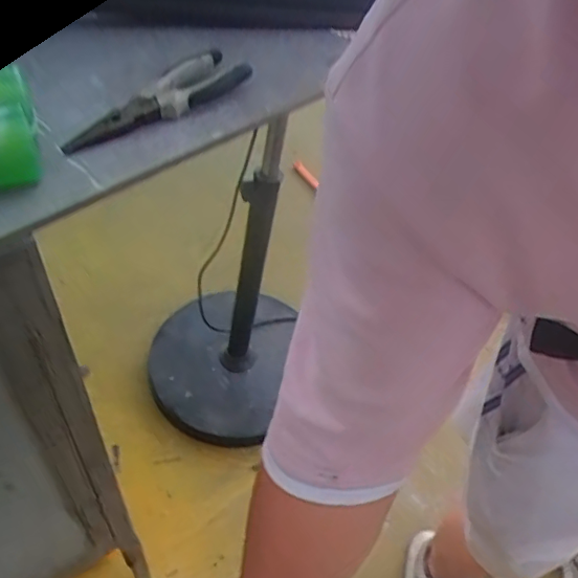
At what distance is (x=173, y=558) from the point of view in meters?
1.19

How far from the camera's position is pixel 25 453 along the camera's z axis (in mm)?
642

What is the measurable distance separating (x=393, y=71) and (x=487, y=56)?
3.6 cm

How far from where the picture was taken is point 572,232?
0.24 m

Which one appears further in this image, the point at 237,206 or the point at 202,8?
the point at 237,206

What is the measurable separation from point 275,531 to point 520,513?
298 millimetres

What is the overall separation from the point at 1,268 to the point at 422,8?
359 mm

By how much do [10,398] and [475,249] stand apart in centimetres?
47.7

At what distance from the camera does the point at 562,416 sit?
1.778 ft

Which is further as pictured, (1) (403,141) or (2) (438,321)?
(2) (438,321)

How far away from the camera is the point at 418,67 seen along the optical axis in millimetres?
223

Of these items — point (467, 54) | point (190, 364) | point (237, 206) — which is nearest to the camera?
point (467, 54)

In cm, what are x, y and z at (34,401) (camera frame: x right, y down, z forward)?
(-25.2, 11.1, 59.4)

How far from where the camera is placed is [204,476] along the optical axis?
134.4 centimetres

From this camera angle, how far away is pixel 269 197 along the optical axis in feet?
3.52

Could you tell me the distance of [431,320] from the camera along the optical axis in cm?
30.9

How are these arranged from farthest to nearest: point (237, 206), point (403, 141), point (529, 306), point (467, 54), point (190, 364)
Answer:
point (190, 364) → point (237, 206) → point (529, 306) → point (403, 141) → point (467, 54)

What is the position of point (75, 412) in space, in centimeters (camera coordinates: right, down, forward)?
(-23.3, 13.4, 65.6)

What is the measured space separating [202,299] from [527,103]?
4.312ft

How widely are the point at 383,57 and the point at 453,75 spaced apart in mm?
32

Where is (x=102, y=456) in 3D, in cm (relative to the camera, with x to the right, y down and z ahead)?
(-23.2, 20.7, 74.6)

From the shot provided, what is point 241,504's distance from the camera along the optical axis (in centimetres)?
132.1
